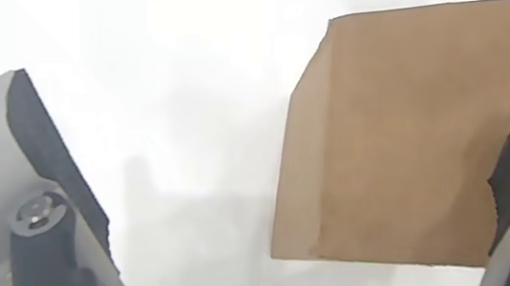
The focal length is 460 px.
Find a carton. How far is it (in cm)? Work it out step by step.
Location: (417, 110)
Endpoints: (473, 266), (479, 1)
Size in pixels = √((479 - 473)² + (266 - 1)²) = 265 px
Physical size ≈ 8.2 cm
Depth = focal length × physical size / size in pixels = 460 × 8.2 / 265 = 14.2 cm
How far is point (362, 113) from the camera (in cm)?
14.3
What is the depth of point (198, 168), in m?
0.213
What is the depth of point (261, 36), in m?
0.243
